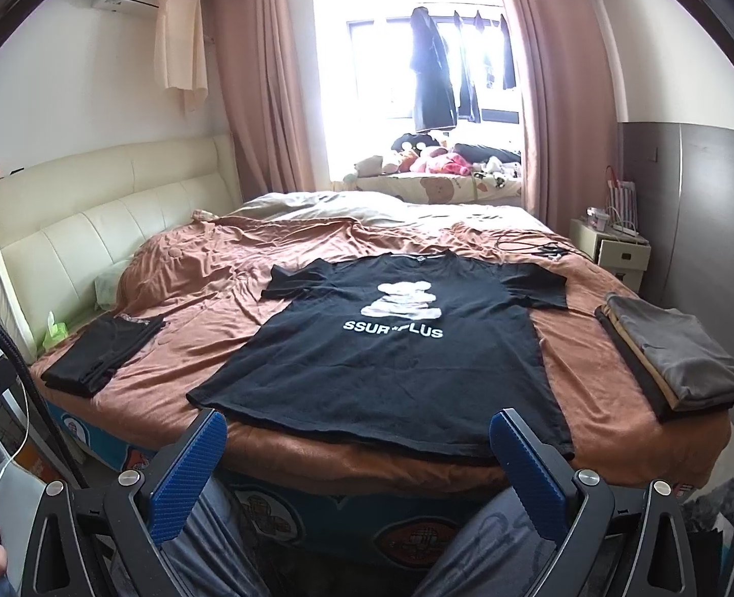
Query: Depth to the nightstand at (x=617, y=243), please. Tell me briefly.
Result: Looks like 1.24 m.
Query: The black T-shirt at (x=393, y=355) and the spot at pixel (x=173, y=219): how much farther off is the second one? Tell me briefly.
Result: Around 0.93 m, I think.
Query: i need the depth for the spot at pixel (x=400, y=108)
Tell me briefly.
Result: I'd say 2.21 m.
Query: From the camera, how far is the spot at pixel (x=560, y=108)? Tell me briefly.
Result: Approximately 1.42 m.
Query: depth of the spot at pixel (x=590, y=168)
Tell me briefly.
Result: Close to 1.45 m.
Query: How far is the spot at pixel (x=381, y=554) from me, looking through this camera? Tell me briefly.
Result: The depth is 0.42 m.
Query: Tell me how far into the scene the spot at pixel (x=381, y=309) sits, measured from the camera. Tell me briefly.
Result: Roughly 0.69 m from the viewpoint.
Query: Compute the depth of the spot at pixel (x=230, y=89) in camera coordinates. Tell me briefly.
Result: It's about 1.81 m away.
